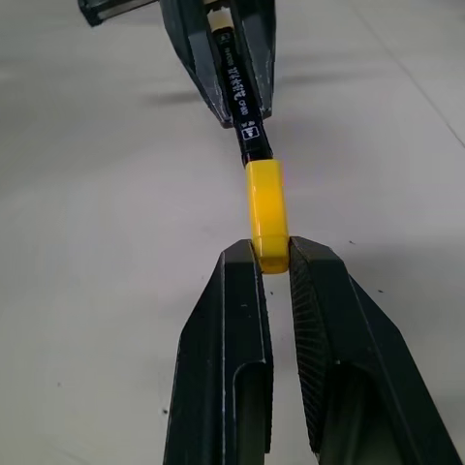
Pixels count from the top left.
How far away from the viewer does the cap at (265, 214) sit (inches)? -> 4
